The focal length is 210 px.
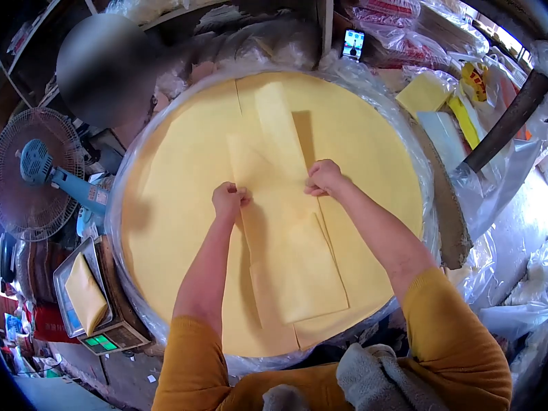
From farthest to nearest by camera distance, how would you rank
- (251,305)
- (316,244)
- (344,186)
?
(316,244) > (251,305) > (344,186)

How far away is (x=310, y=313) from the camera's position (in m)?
0.404

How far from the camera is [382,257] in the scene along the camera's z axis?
0.295 meters

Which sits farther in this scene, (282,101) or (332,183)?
(282,101)

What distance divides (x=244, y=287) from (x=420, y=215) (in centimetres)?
45.8

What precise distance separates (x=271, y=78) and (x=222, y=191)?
430 millimetres

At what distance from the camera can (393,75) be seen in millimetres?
530

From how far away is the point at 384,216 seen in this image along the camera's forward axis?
12.46 inches

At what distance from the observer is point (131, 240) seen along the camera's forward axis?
19.46 inches

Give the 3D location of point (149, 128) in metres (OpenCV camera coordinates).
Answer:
(-0.429, -0.261, 0.597)

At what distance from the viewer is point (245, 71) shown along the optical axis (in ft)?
2.062

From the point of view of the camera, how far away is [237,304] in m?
0.426

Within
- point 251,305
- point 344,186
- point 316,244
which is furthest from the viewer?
point 316,244

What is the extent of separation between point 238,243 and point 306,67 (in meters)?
0.620

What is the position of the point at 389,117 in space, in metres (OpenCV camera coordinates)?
(0.348, -0.268, 0.530)

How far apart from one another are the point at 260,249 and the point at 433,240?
0.426m

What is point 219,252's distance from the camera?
14.61 inches

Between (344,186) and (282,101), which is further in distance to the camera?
(282,101)

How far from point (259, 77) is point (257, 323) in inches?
28.27

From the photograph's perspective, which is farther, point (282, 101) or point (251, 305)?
point (282, 101)

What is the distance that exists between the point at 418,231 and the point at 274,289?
36.9 centimetres

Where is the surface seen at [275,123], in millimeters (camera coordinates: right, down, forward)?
(3, -210, 511)

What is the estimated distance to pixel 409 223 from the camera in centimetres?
45.5
